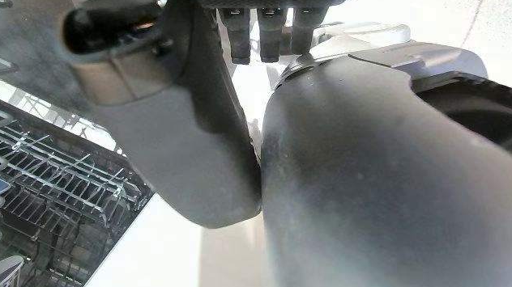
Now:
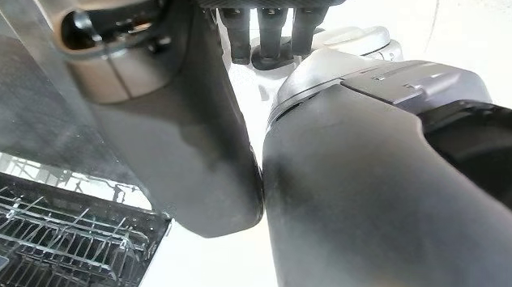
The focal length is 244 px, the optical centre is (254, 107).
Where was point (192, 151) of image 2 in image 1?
moved
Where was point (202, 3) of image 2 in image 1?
on the gripper
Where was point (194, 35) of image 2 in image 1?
on the gripper
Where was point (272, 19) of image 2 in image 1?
on the gripper
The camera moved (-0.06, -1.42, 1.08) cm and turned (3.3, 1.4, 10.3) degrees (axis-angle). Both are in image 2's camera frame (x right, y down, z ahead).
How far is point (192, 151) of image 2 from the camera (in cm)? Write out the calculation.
Match in image 1: it moved, so can't triangulate
Estimated depth ≈ 6.5 cm
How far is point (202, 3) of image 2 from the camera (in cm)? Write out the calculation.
Match in image 1: it moves with the camera, so can't triangulate
Estimated depth ≈ 6.8 cm
